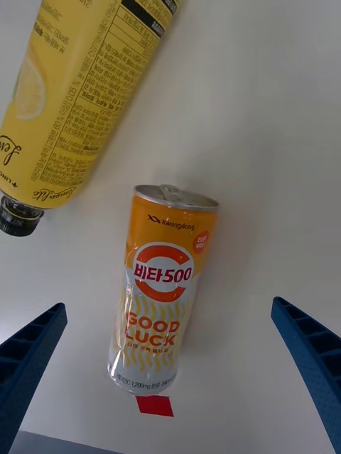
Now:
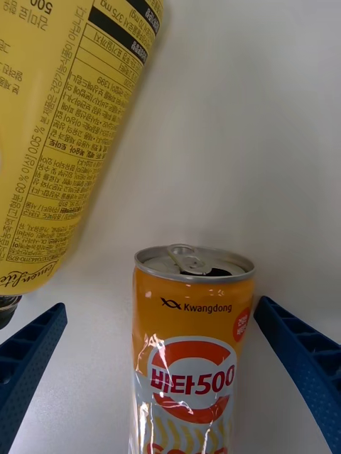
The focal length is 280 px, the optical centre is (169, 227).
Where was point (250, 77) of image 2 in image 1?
[242, 61]
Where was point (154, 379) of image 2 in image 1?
[136, 270]
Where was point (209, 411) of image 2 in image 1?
[170, 294]
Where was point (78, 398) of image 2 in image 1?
[79, 298]
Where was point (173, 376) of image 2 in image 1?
[149, 268]
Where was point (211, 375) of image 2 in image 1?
[174, 270]
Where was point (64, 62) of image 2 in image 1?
[100, 33]
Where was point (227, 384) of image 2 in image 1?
[185, 279]
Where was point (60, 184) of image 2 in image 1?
[86, 127]
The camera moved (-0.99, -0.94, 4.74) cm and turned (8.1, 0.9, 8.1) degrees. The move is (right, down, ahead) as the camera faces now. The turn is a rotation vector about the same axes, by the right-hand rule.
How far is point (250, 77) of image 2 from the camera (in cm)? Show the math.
Match in image 1: (242, 61)
Lens distortion: small
Corrected for the turn = (242, 61) rotated by (-8.1, -0.9, -8.1) degrees = (213, 104)
Shift in x = 213 - 250 = -37 px
Pixels from centre = 213 - 169 = 44 px
Depth = (focal length × move right - pixels from centre × move ahead) / shift = (280 × (-0.99) - 44 × 4.74) / (-37) = (-277.2 - 208.56) / (-37) = -485.76 / (-37) = 13.1 cm
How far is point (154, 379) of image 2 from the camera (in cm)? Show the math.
Match in image 1: (136, 270)
Lens distortion: small
Corrected for the turn = (136, 270) rotated by (-8.1, -0.9, -8.1) degrees = (140, 316)
Shift in y = 316 - 379 = -63 px
Pixels from centre = 316 - 227 = 89 px
Depth = (focal length × move down - pixels from centre × move ahead) / shift = (280 × (-0.94) - 89 × 4.74) / (-63) = (-263.2 - 421.86) / (-63) = -685.06 / (-63) = 10.9 cm
